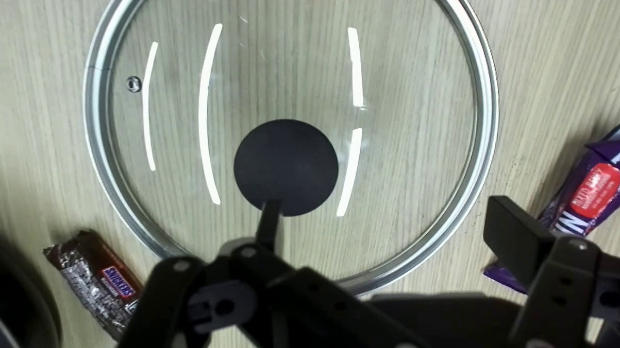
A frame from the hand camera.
Query: Depth to the point at (88,292), please. (Unit: centimeters)
Result: 29cm
Query: Depth to the point at (99,335), please. (Unit: centimeters)
Result: 34cm
Query: Depth to the point at (512,251), please. (Unit: centimeters)
Result: 14cm
Query: Depth to the point at (388,116), please. (Unit: centimeters)
Result: 26cm
Query: Depth to the point at (521,173), please. (Unit: centimeters)
Result: 28cm
Query: Depth to the point at (29,182), please. (Unit: centimeters)
Result: 29cm
